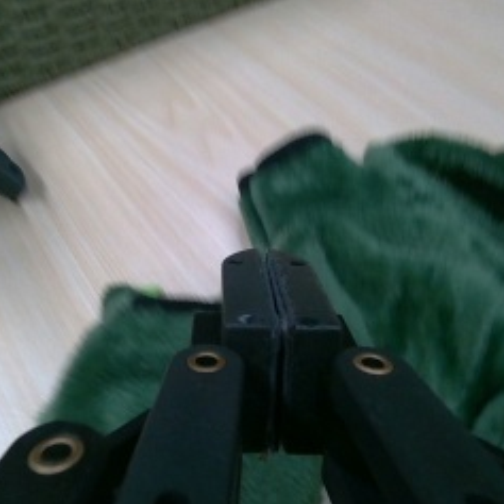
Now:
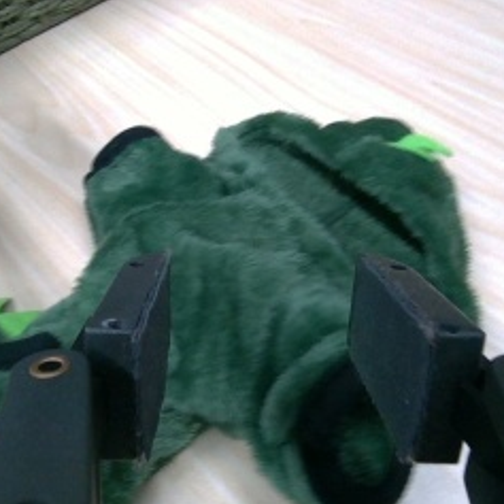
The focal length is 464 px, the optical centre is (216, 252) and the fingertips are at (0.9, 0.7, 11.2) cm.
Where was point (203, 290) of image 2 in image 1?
[402, 297]
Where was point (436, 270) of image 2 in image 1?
out of view
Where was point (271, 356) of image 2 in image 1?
[490, 368]
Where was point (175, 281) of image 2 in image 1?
[367, 285]
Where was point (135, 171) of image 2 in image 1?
[313, 175]
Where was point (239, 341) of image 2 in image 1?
[452, 350]
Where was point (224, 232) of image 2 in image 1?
[411, 242]
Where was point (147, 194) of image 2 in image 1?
[328, 198]
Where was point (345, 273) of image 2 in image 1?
out of view
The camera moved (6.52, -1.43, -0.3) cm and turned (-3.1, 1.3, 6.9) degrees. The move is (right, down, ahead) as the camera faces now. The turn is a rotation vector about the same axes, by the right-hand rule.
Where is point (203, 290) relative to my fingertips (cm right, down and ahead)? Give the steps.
Same point in image 1: (402, 297)
Lens distortion: small
Without the rotation = (402, 297) rotated by (3.1, -1.3, -6.9) degrees = (392, 250)
Parallax in x = 392 - 203 = 189 px
Pixels from centre = 392 - 216 = 176 px
Depth = (focal length * move right - pixels from centre * move ahead) / parallax = (464 * 6.52 - 176 * (-0.3)) / 189 = (3025.28 - (-52.8)) / 189 = 3078.08 / 189 = 16.3 cm
Right of the camera = (x - centre x) * depth / focal length = (203 - 216) * 16.3 / 464 = -0.5 cm
Down from the camera = (y - centre y) * depth / focal length = (290 - 252) * 16.3 / 464 = 1.3 cm
From the fingertips = (right, down, depth) - fingertips = (-0.5, 1.3, 16.3) - (0.9, 0.7, 11.2) = (-1.4, 0.6, 5.1) cm
Between the fingers? no
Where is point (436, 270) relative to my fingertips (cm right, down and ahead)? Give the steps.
Same point in image 1: out of view, so can't triangulate
Depth ≈ 16.8 cm
Right of the camera = (x - centre x) * depth / focal length = (436 - 216) * 16.8 / 464 = 8.0 cm
Down from the camera = (y - centre y) * depth / focal length = (270 - 252) * 16.8 / 464 = 0.7 cm
From the fingertips = (right, down, depth) - fingertips = (8.0, 0.7, 16.8) - (0.9, 0.7, 11.2) = (7.1, 0.0, 5.6) cm
Between the fingers? no
